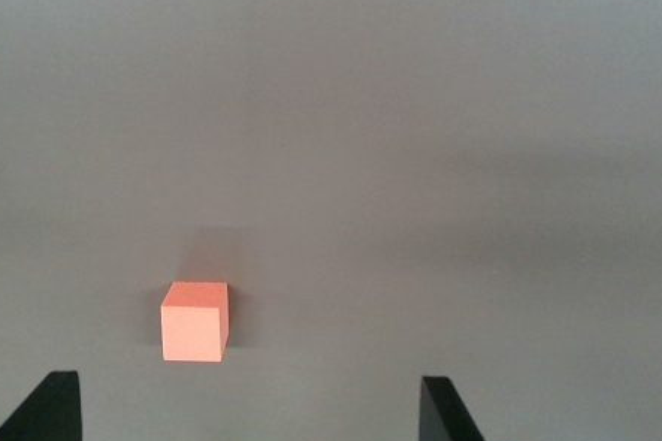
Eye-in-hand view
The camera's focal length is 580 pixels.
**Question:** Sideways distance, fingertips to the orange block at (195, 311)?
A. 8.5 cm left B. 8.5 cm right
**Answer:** A. 8.5 cm left

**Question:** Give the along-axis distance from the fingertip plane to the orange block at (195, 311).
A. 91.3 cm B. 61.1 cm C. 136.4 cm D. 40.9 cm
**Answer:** D. 40.9 cm

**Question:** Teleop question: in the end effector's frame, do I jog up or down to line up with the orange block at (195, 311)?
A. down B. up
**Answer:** A. down

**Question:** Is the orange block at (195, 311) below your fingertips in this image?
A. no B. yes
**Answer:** A. no

